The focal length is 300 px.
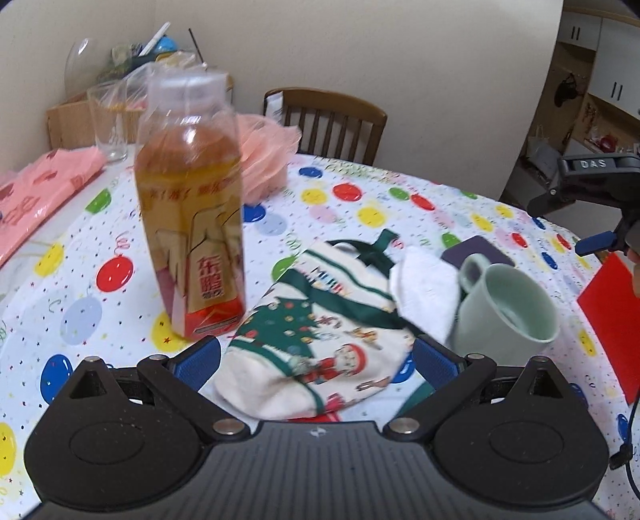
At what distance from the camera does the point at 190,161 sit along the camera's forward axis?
0.447ft

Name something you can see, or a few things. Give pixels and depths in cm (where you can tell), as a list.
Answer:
- pale green ceramic mug (506, 310)
- pink mesh bath pouf (264, 154)
- white folded cloth (426, 294): 25.8 cm
- balloon-patterned tablecloth (360, 208): 41.5 cm

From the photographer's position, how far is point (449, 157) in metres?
1.17

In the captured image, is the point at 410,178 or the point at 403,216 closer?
the point at 403,216

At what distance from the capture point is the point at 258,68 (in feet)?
3.02

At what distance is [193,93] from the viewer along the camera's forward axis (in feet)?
0.40

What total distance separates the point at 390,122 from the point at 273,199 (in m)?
0.91

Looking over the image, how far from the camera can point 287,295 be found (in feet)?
0.78

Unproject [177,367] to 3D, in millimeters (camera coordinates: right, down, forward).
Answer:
(-50, 36, 95)

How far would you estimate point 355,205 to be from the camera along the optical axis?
16.45 inches

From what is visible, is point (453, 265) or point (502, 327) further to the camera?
point (453, 265)

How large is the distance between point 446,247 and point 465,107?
3.262 feet

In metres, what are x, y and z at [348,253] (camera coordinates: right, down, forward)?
(0.031, -0.013, 0.303)

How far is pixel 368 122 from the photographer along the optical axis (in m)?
0.99

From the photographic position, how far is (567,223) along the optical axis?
1.85 meters

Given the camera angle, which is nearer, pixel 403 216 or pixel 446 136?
pixel 403 216

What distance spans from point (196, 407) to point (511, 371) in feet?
0.32

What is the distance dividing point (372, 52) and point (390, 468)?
3.911 ft
